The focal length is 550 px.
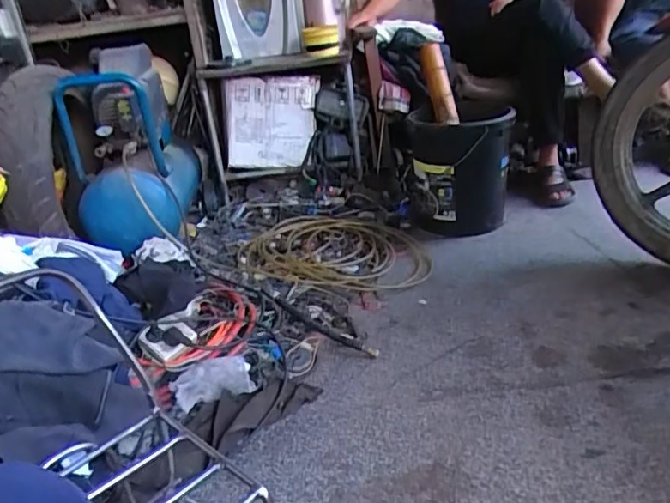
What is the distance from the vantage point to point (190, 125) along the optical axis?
74.58 inches

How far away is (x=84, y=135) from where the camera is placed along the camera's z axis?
4.802ft

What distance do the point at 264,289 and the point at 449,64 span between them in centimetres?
108.7

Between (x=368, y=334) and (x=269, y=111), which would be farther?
(x=269, y=111)

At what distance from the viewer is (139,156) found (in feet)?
4.835

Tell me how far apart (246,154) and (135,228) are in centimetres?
48.8

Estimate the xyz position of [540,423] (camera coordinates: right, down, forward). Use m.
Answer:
(0.344, 0.287, 0.923)

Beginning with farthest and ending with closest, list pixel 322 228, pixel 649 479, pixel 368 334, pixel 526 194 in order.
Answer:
pixel 526 194
pixel 322 228
pixel 368 334
pixel 649 479

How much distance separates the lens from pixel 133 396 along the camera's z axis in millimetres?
950

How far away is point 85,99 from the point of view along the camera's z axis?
4.892 feet

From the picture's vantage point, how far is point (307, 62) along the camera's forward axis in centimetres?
159.3

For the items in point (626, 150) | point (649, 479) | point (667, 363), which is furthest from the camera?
point (626, 150)

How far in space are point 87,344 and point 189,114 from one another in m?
1.142

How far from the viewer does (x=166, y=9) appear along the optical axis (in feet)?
5.677

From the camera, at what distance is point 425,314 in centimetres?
126.6

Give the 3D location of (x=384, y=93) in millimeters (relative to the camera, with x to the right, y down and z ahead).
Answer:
(170, -538, 1888)

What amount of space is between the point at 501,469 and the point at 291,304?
0.580 meters

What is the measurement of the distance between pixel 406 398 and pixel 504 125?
0.850 m

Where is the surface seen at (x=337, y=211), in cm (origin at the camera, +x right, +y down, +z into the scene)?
(0.8, -12.5, 173.7)

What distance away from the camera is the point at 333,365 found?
1.135 meters

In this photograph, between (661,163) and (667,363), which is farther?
(661,163)

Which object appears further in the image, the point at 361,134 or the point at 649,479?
the point at 361,134

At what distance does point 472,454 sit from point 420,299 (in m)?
0.483
